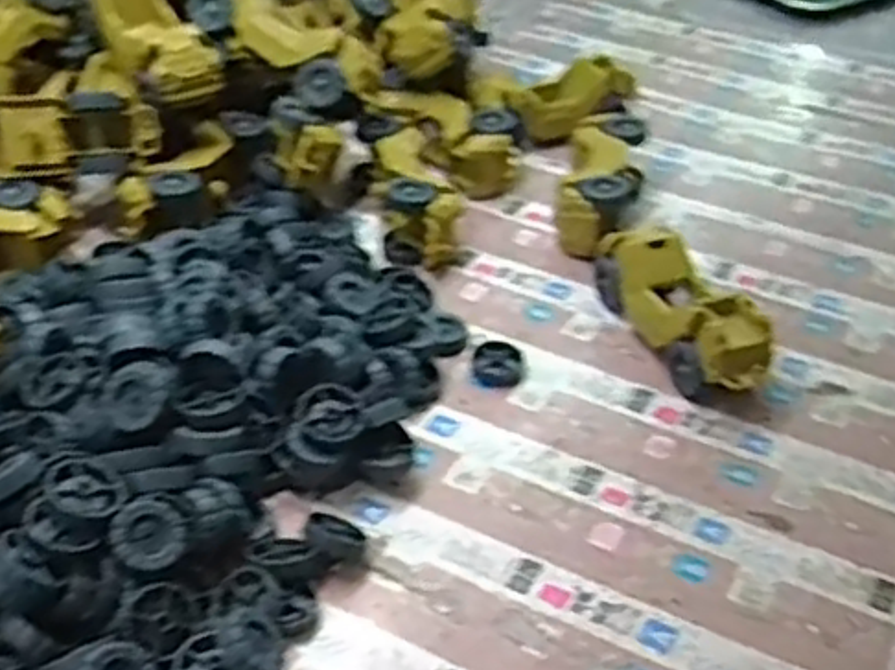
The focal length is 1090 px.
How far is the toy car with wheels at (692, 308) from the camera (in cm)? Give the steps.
Endpoints: (614, 233), (752, 393)
Real span ≈ 14.6 cm
Span in pixels = √((752 − 614)² + (393 − 233)²) = 211 px
Depth = focal length × real span ÷ span in pixels = 1090 × 14.6 ÷ 211 = 75.4 cm
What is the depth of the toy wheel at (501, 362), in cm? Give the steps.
Endpoints: (470, 366), (525, 366)
Real span ≈ 4.0 cm
Span in pixels = 525 − 470 = 55 px
Depth = focal length × real span ÷ span in pixels = 1090 × 4.0 ÷ 55 = 79.3 cm
